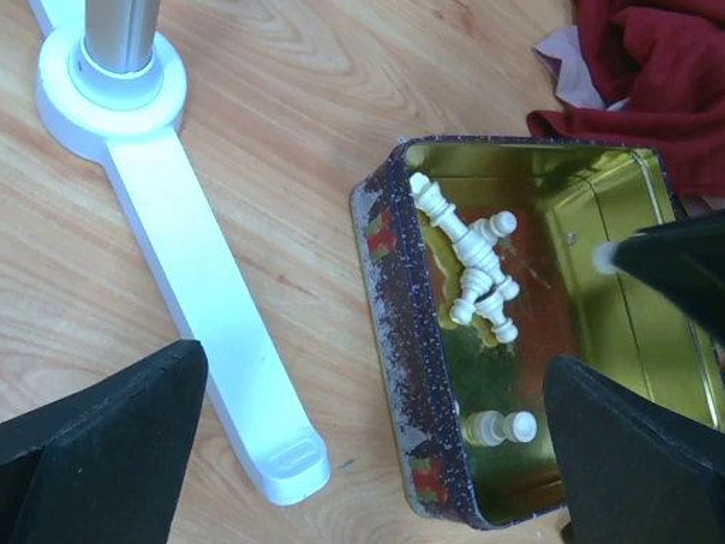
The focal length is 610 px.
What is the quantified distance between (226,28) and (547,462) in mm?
277

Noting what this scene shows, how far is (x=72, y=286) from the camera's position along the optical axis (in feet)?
0.815

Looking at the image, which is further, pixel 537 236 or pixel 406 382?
pixel 537 236

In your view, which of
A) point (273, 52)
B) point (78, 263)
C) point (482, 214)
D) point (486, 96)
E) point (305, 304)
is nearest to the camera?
point (78, 263)

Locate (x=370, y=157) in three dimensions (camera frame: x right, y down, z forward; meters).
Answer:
(0.005, -0.060, 0.325)

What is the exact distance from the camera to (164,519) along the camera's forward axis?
0.404 feet

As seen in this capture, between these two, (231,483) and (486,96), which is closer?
(231,483)

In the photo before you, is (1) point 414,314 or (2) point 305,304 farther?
(2) point 305,304

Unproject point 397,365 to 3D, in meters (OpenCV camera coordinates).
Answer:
(0.016, 0.043, 0.278)

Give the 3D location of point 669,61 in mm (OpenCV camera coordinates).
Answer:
(177, -121, 348)

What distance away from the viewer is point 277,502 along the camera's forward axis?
23.7 cm

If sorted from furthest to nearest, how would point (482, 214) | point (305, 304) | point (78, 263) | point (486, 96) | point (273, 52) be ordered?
1. point (486, 96)
2. point (482, 214)
3. point (273, 52)
4. point (305, 304)
5. point (78, 263)

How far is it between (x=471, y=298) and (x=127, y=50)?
188 millimetres

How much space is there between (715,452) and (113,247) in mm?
236

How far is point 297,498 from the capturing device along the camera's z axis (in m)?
0.237

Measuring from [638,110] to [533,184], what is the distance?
0.082m

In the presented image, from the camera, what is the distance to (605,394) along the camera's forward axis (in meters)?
0.111

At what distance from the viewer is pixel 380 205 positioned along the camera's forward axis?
0.280 meters

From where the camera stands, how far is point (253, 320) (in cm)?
25.5

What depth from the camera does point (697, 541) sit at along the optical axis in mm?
76

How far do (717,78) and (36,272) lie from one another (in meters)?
0.359

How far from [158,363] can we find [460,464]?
0.492 ft

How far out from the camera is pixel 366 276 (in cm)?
29.8
